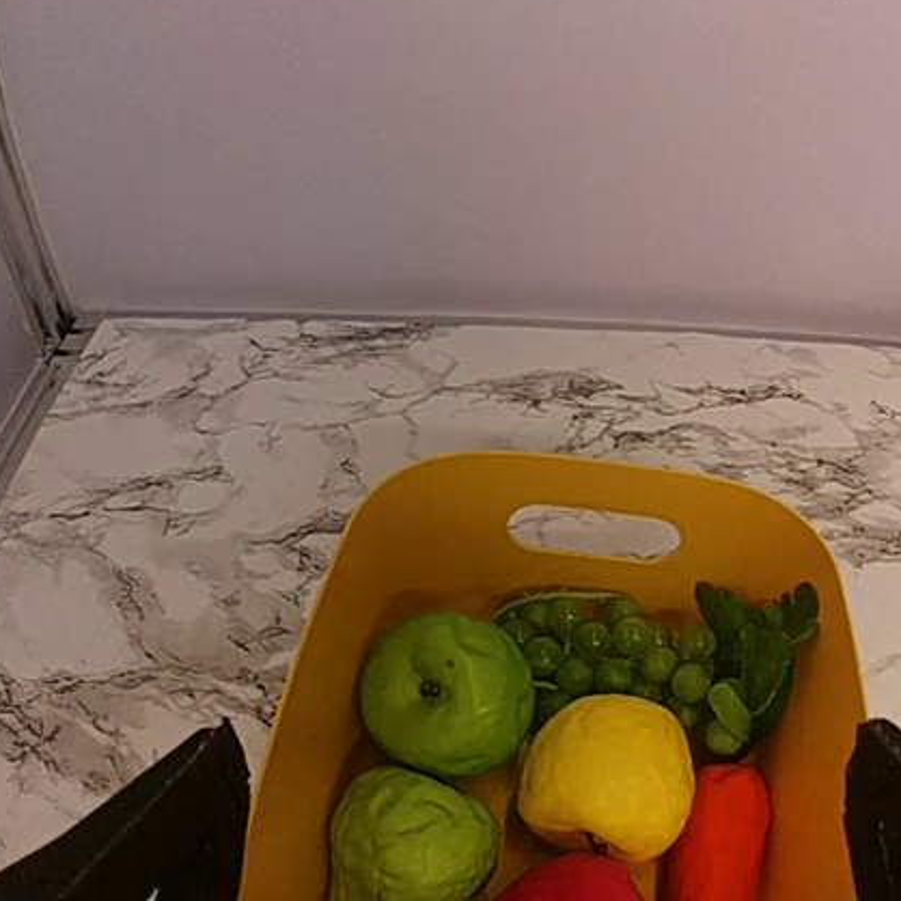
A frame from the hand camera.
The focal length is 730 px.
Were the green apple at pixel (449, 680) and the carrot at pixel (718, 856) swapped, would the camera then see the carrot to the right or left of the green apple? Left.
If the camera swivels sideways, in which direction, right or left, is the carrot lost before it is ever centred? Left.
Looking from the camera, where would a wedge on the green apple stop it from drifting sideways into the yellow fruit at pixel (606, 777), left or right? Right.
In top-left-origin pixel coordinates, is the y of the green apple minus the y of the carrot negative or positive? Negative.
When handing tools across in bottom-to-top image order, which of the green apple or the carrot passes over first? The carrot.
